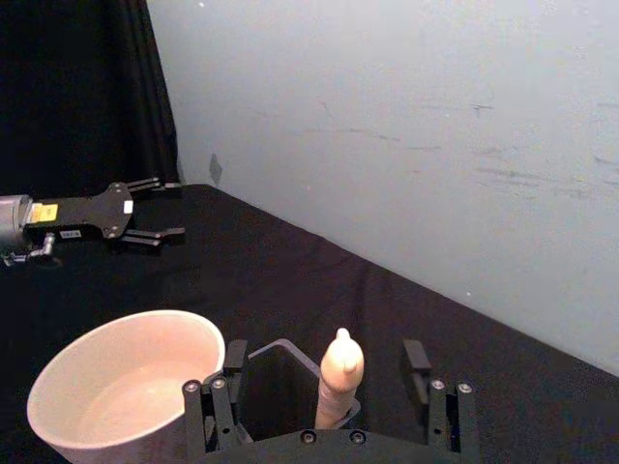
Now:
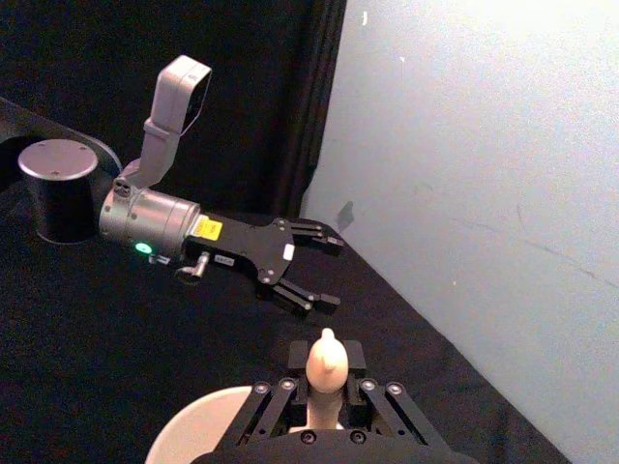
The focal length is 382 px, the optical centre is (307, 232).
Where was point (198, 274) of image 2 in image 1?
[47, 252]
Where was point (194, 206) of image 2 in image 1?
[21, 198]
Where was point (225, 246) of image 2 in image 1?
[66, 222]
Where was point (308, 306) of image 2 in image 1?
[156, 243]
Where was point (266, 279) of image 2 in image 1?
[111, 235]
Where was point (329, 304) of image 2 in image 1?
[175, 235]
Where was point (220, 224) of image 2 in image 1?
[55, 206]
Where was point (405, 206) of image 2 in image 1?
[253, 139]
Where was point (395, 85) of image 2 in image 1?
[205, 31]
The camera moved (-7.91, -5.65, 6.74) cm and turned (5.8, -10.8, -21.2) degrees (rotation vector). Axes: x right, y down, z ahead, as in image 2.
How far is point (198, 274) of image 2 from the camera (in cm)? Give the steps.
Match in image 1: (47, 252)
Lens distortion: small
With the camera's turn undone = (47, 252) rotated by (-5.8, 10.8, 21.2) degrees = (143, 212)
Parallax in y = 212 - 274 = -62 px
Pixels from centre = 212 - 232 = -20 px
Depth = (focal length * move down - pixels from centre * move ahead) / parallax = (382 * (-5.65) - (-20) * 6.74) / (-62) = (-2158.3 - (-134.8)) / (-62) = -2023.5 / (-62) = 32.6 cm
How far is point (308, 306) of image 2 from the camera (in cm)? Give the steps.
Match in image 1: (156, 243)
Lens distortion: small
With the camera's turn undone = (156, 243) rotated by (-5.8, 10.8, 21.2) degrees = (232, 240)
Parallax in x = 232 - 308 = -76 px
Pixels from centre = 232 - 307 = -75 px
Depth = (focal length * move right - pixels from centre * move ahead) / parallax = (382 * (-7.91) - (-75) * 6.74) / (-76) = (-3021.62 - (-505.5)) / (-76) = -2516.12 / (-76) = 33.1 cm
